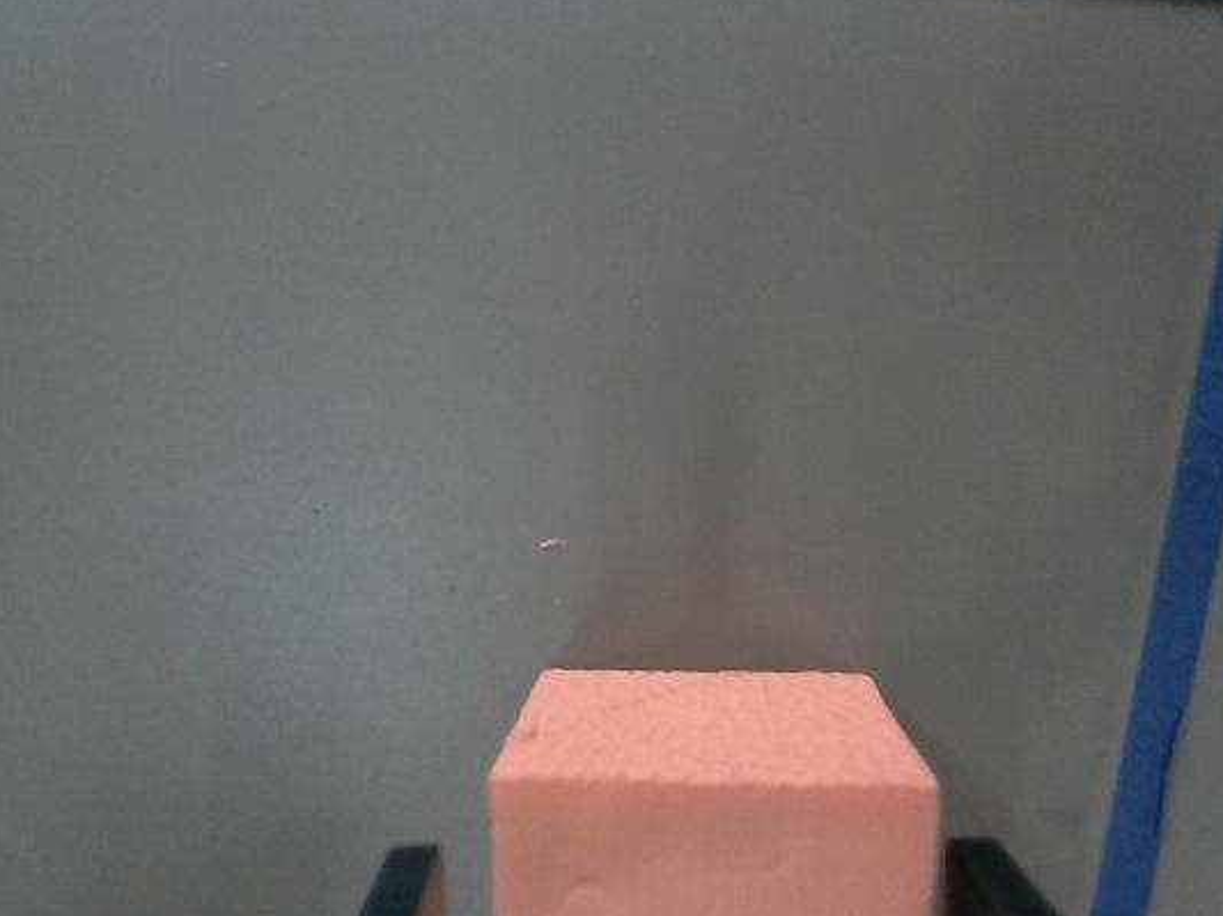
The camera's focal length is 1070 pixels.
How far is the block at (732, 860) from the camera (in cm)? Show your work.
True span ~ 5.6 cm
Edges: (494, 860), (937, 860)
Apparent span = 937 - 494 = 443 px
Distance = focal length * true span / apparent span = 1070 * 5.6 / 443 = 13.5 cm
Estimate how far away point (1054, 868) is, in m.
0.193
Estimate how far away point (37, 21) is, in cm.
19.5
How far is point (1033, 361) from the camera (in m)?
0.187
